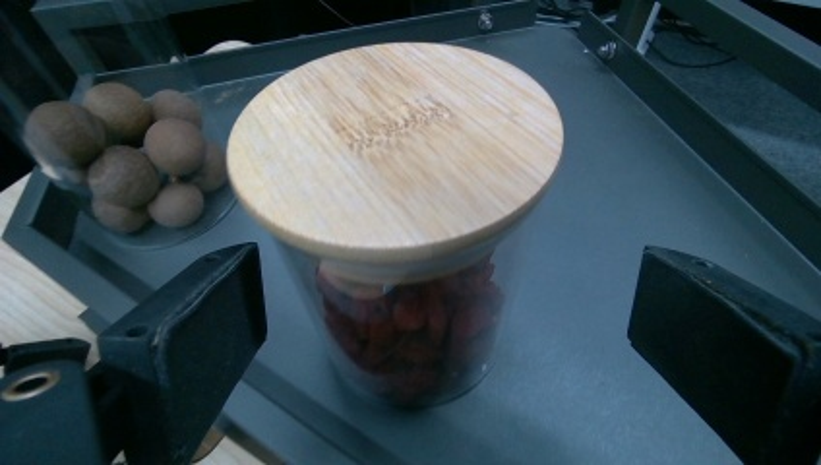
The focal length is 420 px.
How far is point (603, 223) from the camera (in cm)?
17.5
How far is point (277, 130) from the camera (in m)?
0.09
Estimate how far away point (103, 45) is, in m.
0.13
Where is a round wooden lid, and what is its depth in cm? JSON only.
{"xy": [394, 146], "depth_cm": 8.0}
